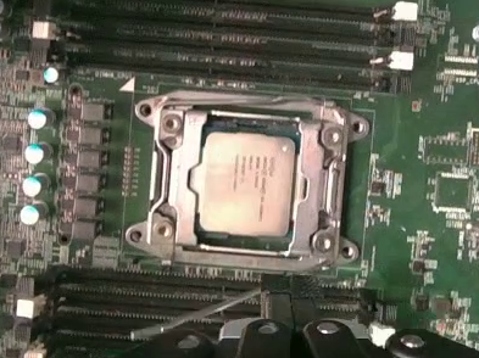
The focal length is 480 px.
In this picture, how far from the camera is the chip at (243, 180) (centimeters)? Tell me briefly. Relative to the camera, the chip at (243, 180) sits at a depth of 20.9 cm.
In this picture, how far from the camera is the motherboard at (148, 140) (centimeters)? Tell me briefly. Relative to the camera, the motherboard at (148, 140) sits at a depth of 21.6 cm.
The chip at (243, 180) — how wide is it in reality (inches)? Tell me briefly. The chip at (243, 180) measures 1.7 in across.
